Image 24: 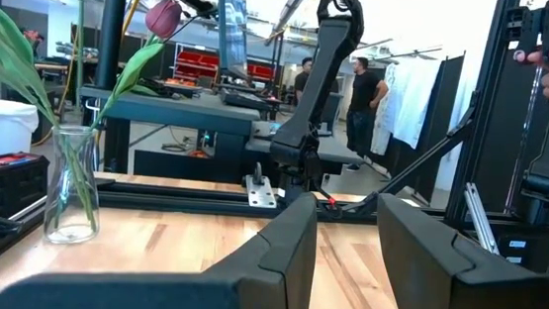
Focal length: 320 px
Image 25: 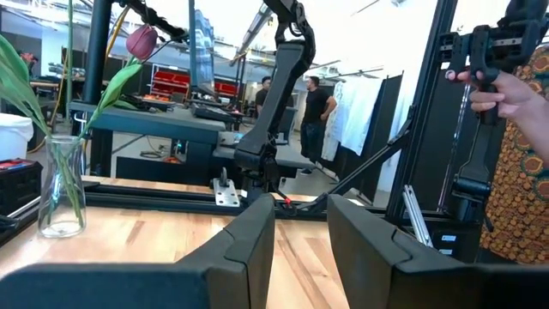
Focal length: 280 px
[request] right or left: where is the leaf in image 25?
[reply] left
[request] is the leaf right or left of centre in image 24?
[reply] left
